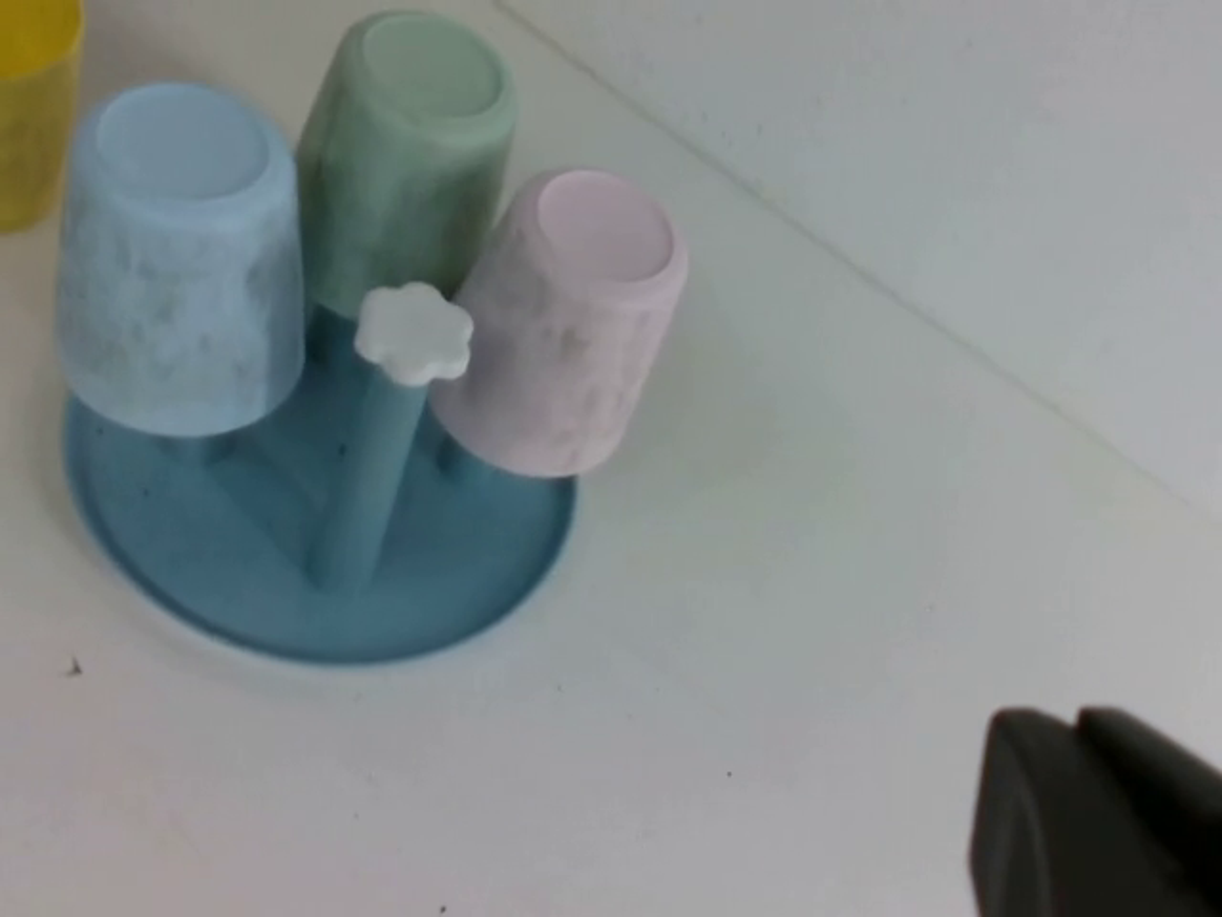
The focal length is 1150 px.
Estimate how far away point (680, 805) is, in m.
0.416
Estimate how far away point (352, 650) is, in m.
0.399
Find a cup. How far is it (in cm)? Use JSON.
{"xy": [575, 287], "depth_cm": 33.7}
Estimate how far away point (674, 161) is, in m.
0.607
